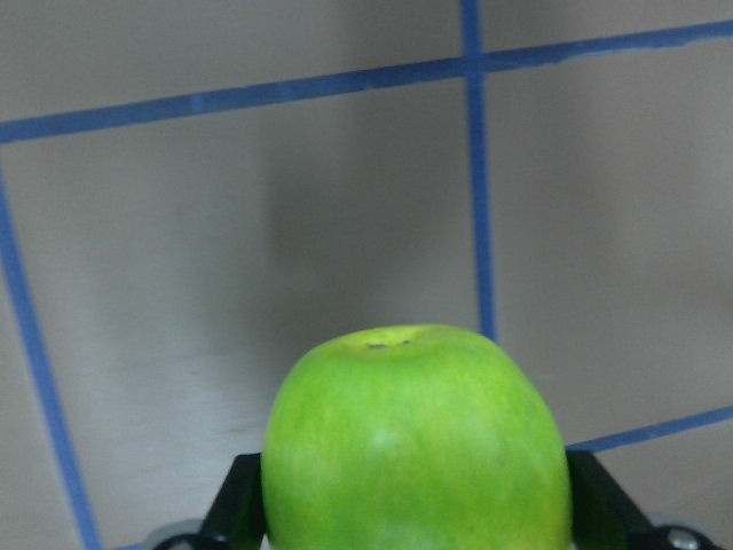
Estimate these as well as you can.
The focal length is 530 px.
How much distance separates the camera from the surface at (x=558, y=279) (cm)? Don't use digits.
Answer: thirty-one centimetres
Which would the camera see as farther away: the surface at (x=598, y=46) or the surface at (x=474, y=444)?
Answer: the surface at (x=598, y=46)
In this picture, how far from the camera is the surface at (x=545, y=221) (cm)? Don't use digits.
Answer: thirty centimetres
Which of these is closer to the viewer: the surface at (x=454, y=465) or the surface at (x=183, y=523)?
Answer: the surface at (x=454, y=465)
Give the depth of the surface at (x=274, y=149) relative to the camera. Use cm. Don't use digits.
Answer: twenty-seven centimetres
